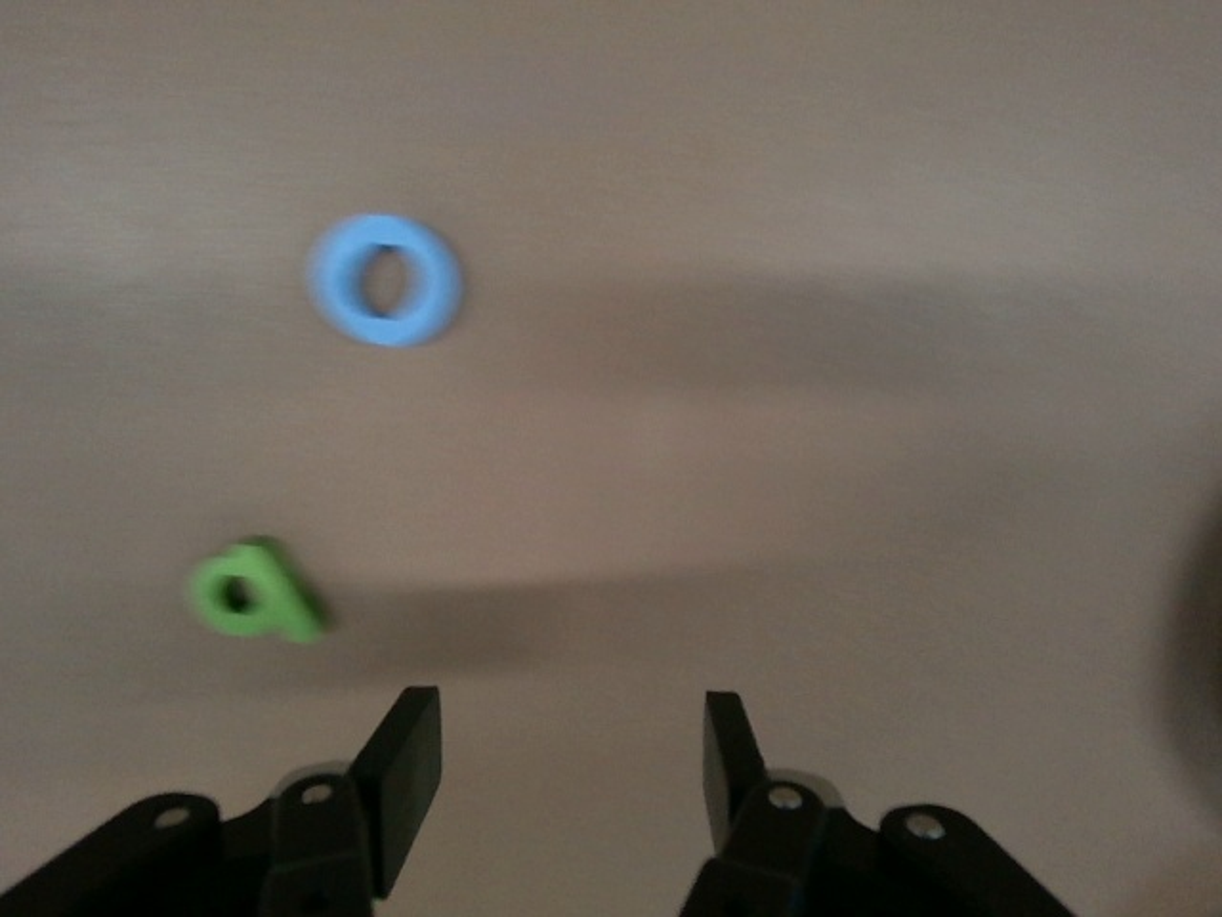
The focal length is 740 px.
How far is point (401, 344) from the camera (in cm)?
20.0
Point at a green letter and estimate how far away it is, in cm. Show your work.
Position in the image: (252, 587)
Endpoints: (222, 553), (283, 639)
Apparent span = √((283 - 222)² + (639 - 553)²) = 105 px
True span ≈ 3.1 cm
Depth = focal length · true span / apparent span = 740 · 3.1 / 105 = 21.8 cm
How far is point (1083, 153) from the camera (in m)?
0.21
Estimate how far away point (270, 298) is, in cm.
19.4
